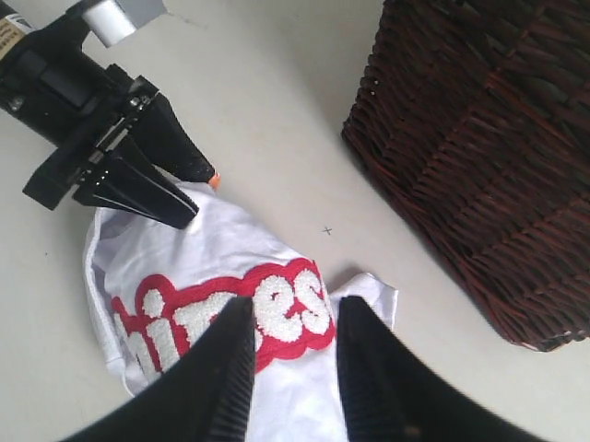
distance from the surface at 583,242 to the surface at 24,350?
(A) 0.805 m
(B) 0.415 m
B
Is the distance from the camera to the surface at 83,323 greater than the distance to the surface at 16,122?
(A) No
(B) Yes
A
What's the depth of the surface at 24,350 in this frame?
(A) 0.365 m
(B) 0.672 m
A
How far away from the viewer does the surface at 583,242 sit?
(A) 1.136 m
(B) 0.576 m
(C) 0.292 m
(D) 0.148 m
C
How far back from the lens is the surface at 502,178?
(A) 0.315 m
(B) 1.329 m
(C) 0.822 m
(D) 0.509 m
A
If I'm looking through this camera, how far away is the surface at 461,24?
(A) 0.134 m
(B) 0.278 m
B
